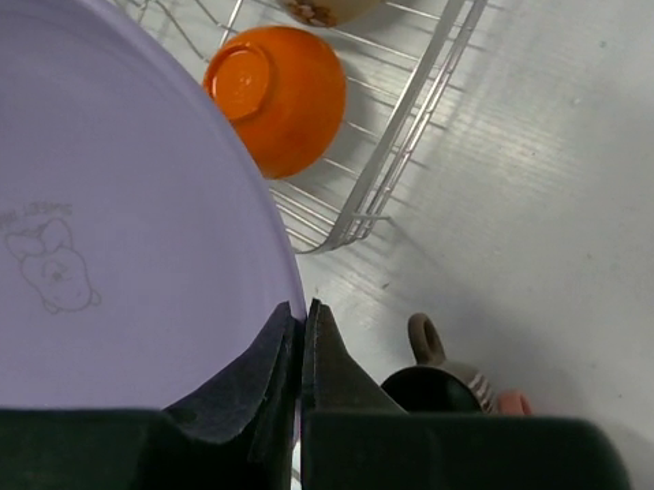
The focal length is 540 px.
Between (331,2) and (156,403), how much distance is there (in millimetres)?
296

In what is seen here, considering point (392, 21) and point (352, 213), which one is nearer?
point (352, 213)

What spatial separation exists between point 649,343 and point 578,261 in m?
0.063

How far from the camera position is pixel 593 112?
13.51 inches

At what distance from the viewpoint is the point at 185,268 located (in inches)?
6.45

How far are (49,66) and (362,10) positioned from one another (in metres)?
0.286

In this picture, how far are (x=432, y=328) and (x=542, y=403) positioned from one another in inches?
3.70

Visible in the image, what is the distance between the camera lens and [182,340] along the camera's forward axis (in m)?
0.174

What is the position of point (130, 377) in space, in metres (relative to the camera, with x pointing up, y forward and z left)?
(-0.047, 0.188, 0.070)

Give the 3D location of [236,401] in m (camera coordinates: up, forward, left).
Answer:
(-0.023, 0.080, 0.013)

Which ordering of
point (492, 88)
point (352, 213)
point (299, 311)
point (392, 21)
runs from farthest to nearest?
point (392, 21), point (492, 88), point (352, 213), point (299, 311)

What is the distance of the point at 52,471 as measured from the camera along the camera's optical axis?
0.102 feet

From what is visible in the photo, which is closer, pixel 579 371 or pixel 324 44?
pixel 579 371

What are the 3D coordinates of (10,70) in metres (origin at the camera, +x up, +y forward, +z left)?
(0.049, 0.148, 0.089)

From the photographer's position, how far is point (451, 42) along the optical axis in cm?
38.6

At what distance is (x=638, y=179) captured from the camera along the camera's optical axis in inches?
12.99

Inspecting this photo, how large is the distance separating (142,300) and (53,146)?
0.179 feet

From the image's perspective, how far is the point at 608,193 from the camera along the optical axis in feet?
1.106

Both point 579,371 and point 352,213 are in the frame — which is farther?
point 579,371

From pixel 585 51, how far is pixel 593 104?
36mm

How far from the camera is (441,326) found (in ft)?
1.248

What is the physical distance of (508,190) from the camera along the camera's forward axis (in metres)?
0.364

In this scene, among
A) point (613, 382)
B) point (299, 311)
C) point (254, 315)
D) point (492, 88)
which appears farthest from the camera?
point (492, 88)
